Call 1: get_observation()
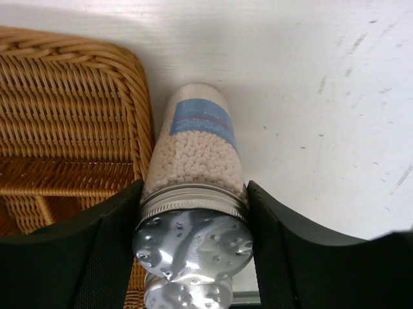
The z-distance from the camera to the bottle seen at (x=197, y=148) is 139 mm.
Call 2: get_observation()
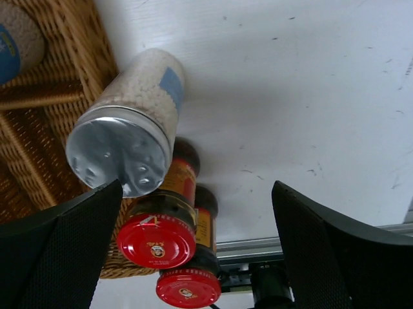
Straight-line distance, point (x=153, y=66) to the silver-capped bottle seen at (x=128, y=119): 95 mm.
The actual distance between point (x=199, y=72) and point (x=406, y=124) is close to 248 mm.
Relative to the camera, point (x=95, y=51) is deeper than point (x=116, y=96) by 57 mm.
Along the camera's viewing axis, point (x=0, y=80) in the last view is 198 mm out.
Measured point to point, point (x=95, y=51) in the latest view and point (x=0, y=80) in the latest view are 76 mm apart.
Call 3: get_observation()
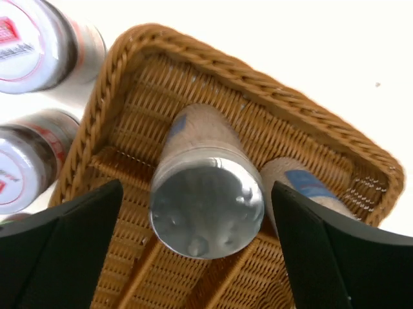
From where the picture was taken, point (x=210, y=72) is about 205 mm away.
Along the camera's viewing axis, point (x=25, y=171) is 172 mm out.
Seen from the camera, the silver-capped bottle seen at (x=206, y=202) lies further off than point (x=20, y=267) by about 50 mm.
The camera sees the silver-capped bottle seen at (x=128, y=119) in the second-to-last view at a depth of 134 mm.
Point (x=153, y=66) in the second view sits 210 mm from the camera.
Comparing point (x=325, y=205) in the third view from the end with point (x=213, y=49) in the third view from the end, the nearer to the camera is point (x=213, y=49) in the third view from the end.
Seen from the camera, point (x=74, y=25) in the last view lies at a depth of 172 mm.
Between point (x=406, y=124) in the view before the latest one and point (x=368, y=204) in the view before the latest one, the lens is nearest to point (x=406, y=124) in the view before the latest one.
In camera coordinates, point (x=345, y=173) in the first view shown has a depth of 298 mm.
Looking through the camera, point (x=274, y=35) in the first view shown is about 209 mm away.
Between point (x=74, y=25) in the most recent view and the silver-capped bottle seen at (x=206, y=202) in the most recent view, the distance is 154 mm.
